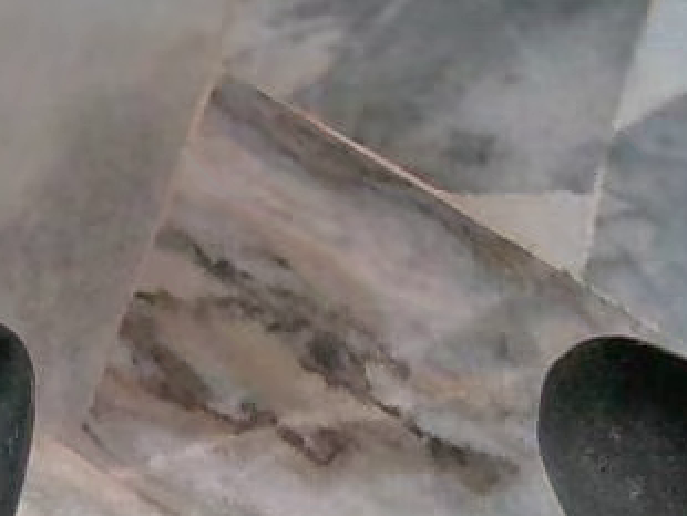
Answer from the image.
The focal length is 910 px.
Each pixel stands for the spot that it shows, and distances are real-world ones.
The segment joining the spot at pixel (236, 209) and the spot at pixel (313, 171) has a length of 65 millimetres.
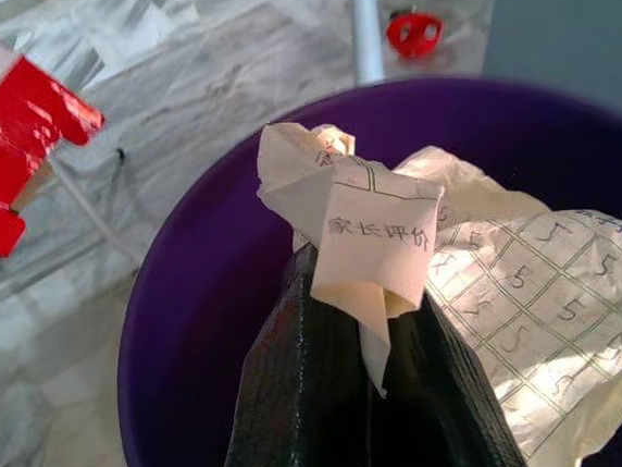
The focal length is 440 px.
The segment joining the spot at pixel (449, 262) and the spot at pixel (1, 189) has a length of 271 millimetres.
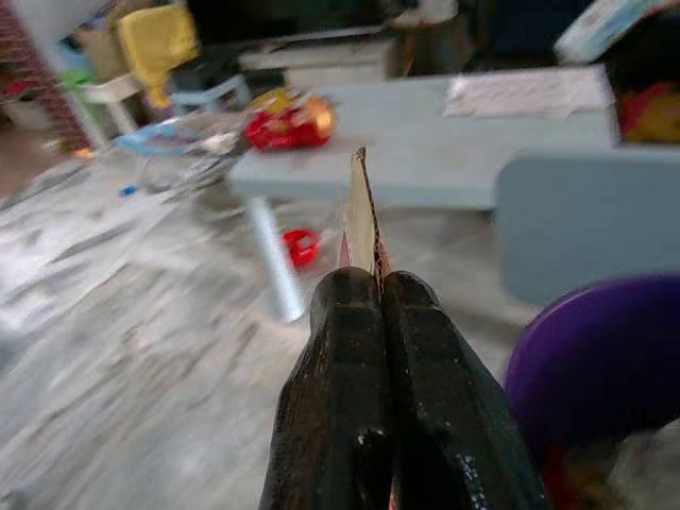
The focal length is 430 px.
The segment joining the spot at pixel (163, 363) and the spot at pixel (570, 324) has a length of 1070 millimetres.
